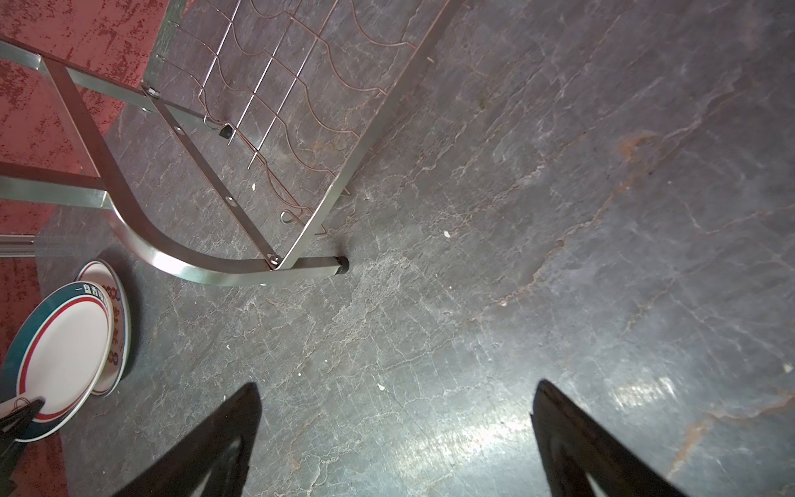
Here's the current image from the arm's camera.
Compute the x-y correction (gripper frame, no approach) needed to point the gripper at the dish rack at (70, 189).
left 16.7 cm; up 4.8 cm

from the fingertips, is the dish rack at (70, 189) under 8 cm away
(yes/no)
no

